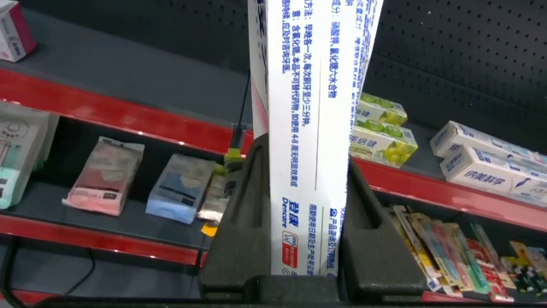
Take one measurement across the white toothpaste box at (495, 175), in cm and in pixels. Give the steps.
True size ~ 6.6 cm
Edge pixels: (491, 192), (501, 155)
Size in pixels = sqrt((501 - 491)**2 + (192 - 155)**2) = 38 px
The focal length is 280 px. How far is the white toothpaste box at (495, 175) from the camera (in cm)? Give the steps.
Depth = focal length * true size / size in pixels = 280 * 6.6 / 38 = 48.6 cm
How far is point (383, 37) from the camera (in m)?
0.587
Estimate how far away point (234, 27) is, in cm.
58.0
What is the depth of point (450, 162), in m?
0.472
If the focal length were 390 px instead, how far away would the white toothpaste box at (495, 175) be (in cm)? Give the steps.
Depth = focal length * true size / size in pixels = 390 * 6.6 / 38 = 67.7 cm
